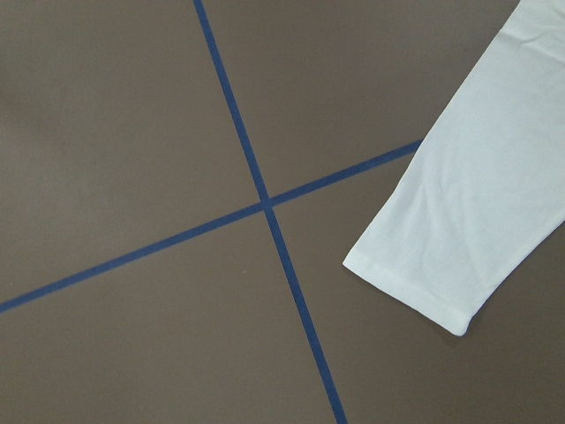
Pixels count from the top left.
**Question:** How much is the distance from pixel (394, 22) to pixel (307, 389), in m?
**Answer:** The Euclidean distance from pixel (394, 22) to pixel (307, 389) measures 0.407 metres.

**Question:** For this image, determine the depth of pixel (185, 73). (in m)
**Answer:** From where the picture was taken, pixel (185, 73) is about 0.491 metres away.

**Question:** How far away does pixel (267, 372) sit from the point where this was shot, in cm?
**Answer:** Relative to the camera, pixel (267, 372) sits at a depth of 41.8 centimetres.

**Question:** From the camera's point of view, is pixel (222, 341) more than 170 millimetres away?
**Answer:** Yes.

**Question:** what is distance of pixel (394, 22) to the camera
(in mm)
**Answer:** The estimated depth of pixel (394, 22) from the camera is 463 millimetres.

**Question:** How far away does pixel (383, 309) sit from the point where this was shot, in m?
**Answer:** The distance from the camera to pixel (383, 309) is 0.412 metres.

